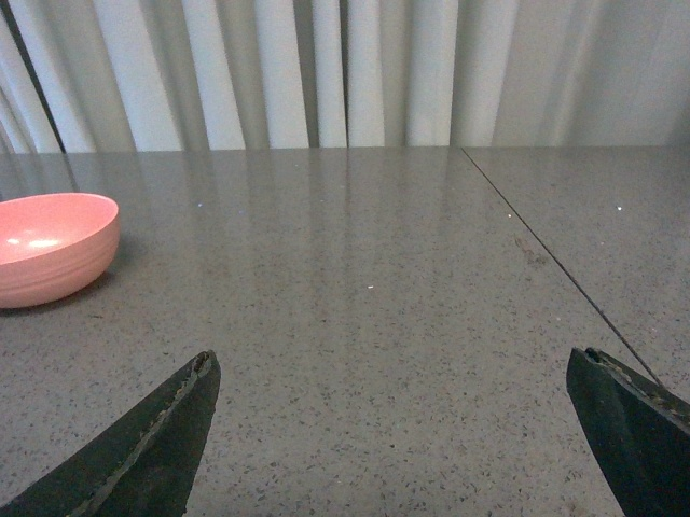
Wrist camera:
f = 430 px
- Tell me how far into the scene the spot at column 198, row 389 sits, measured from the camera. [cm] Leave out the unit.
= 8.8
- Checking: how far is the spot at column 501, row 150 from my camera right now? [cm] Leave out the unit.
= 68.8
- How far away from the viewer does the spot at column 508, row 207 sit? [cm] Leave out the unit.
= 48.9
